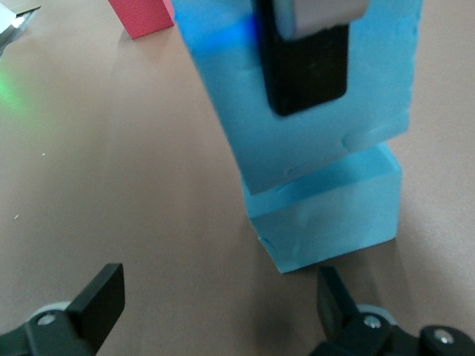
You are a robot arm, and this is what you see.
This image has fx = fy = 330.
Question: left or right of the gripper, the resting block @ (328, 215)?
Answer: right

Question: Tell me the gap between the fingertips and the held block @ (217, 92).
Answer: 107 millimeters

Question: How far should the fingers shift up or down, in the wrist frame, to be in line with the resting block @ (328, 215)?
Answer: up by 35 millimeters

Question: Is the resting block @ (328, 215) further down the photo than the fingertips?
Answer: no

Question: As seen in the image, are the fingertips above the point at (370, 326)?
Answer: yes

